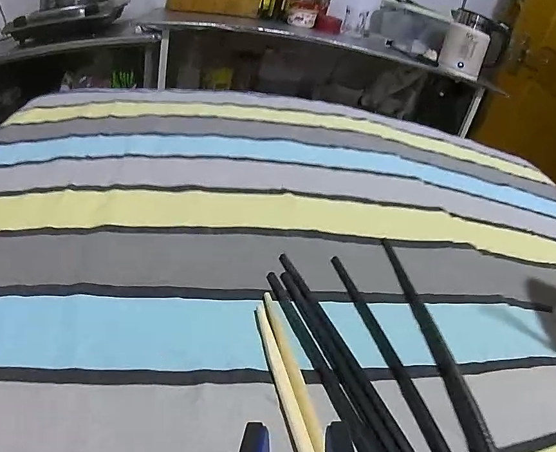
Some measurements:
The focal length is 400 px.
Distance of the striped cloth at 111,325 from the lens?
approximately 173 mm
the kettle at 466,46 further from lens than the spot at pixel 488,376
yep
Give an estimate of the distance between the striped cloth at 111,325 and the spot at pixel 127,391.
approximately 38 mm
